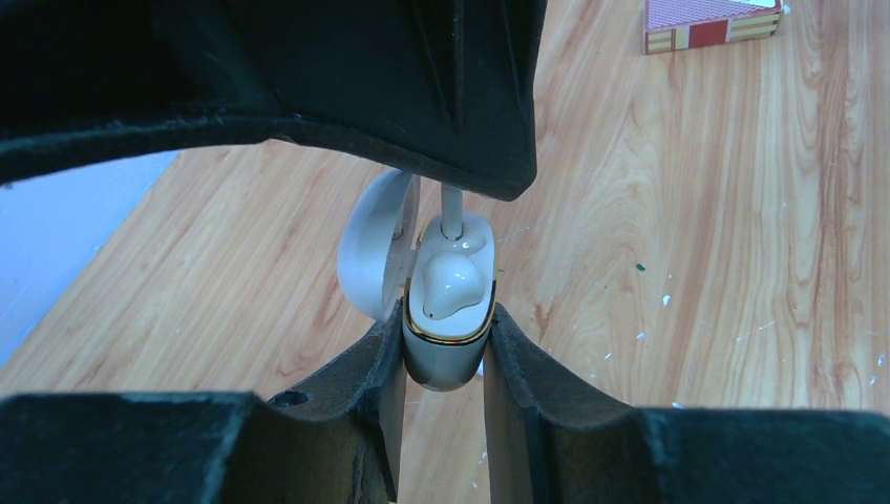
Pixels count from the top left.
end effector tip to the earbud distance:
4.3 centimetres
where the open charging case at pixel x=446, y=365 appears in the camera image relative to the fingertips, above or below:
below
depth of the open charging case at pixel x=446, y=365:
11.0 centimetres
